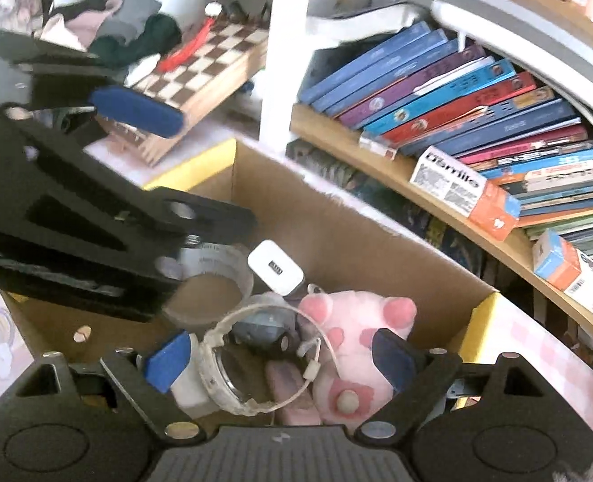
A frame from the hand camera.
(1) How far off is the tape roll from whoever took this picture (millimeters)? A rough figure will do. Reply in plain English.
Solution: From where the picture was taken, the tape roll is about 296 millimetres away.
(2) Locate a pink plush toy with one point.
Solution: (353, 327)
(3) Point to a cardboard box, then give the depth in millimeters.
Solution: (380, 243), 230 millimetres
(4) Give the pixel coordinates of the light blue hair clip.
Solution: I'd need a view that shows the light blue hair clip, and this one doesn't.
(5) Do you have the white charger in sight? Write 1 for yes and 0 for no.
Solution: 1
